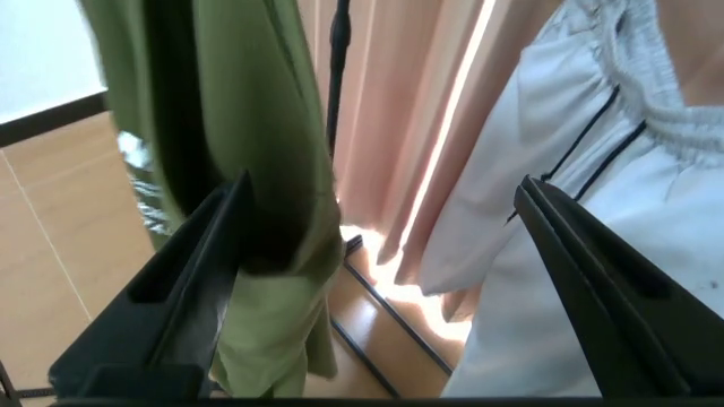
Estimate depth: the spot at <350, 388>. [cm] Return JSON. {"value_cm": 100.3}
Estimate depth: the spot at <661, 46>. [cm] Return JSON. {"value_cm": 34.9}
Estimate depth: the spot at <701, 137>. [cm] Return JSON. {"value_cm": 24.9}
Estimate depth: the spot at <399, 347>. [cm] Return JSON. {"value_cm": 107.4}
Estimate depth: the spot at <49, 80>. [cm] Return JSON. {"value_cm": 138.5}
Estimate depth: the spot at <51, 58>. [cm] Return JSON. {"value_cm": 134.7}
